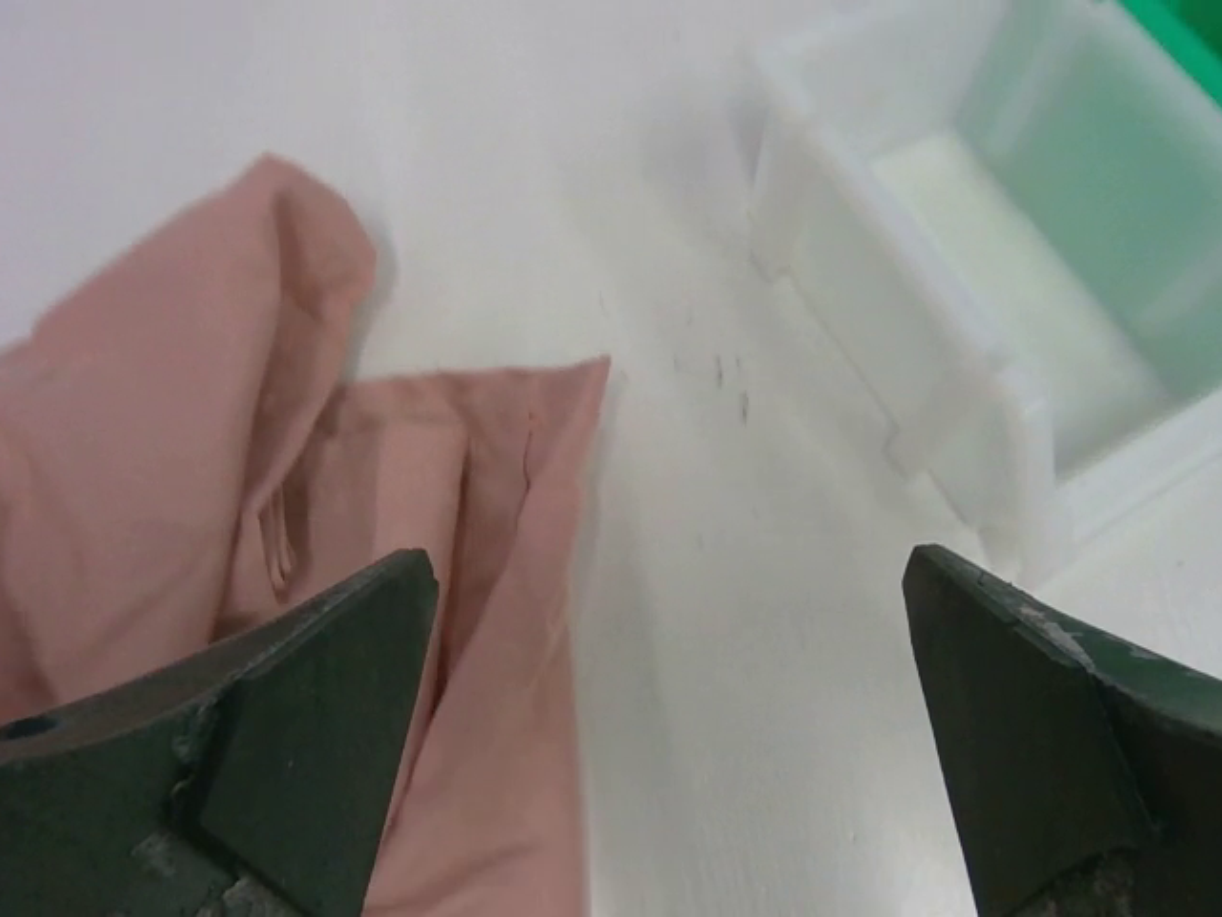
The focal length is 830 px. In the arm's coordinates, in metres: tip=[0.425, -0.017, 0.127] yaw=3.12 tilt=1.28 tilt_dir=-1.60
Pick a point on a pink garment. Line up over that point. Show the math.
Pink garment: pixel (146, 482)
Where the gripper would land: (665, 667)
Offset right in the picture ~ -0.138 m
Offset up in the picture ~ 0.040 m
Picture right, in the arm's axes = (cos(yaw), sin(yaw)) = (cos(3.12), sin(3.12)) = (-1.000, 0.022)
Picture up, in the arm's axes = (-sin(yaw), cos(yaw)) = (-0.022, -1.000)
Move = offset right * picture right + offset up * picture up = -0.138 * (-1.000, 0.022) + 0.040 * (-0.022, -1.000) = (0.137, -0.043) m
Goal = tip + move = (0.425, -0.017) + (0.137, -0.043) = (0.562, -0.060) m
Length of the move = sqrt(0.137**2 + (-0.043)**2) = 0.144 m
Lined up before moving (within 0.02 m)? 0.144 >= 0.02, so no
